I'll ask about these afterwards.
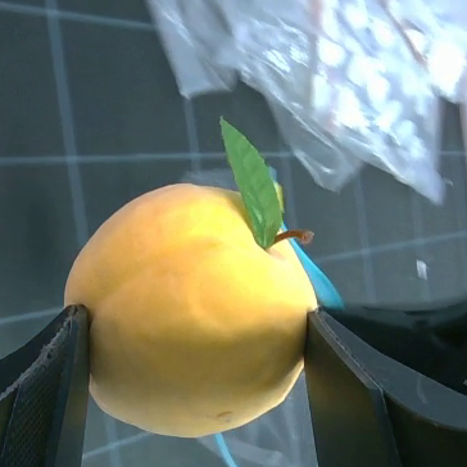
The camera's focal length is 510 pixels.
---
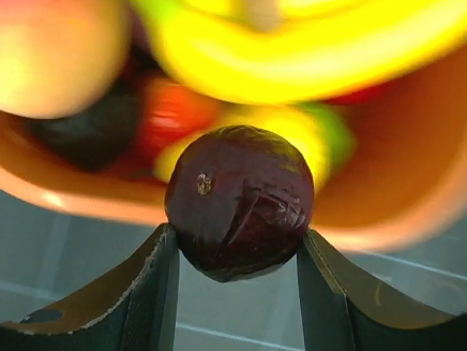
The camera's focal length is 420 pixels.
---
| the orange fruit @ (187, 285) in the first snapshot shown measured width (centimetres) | 7.2 |
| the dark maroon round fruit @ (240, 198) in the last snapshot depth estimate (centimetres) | 12.5 |
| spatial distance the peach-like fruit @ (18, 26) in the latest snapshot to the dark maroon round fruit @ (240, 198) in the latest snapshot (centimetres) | 11.1 |
